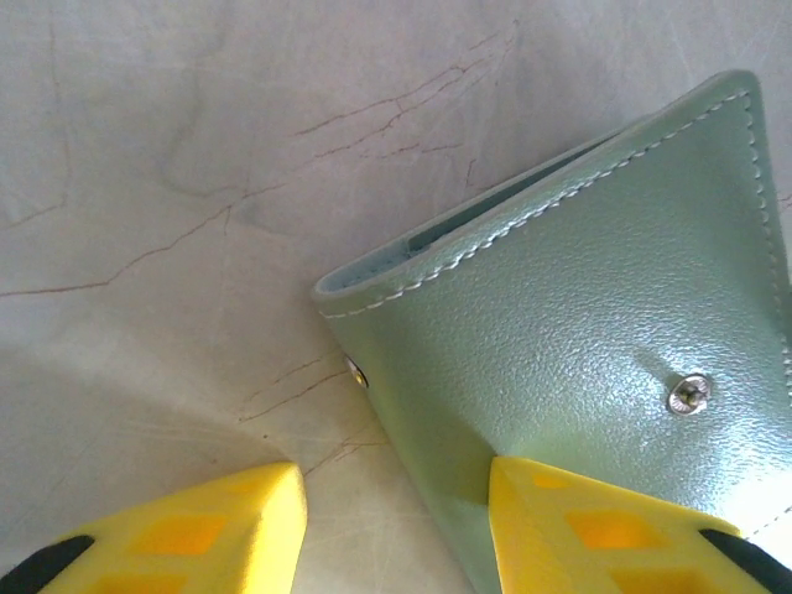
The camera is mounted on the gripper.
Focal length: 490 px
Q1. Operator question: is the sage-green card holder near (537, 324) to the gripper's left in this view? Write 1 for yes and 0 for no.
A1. 0

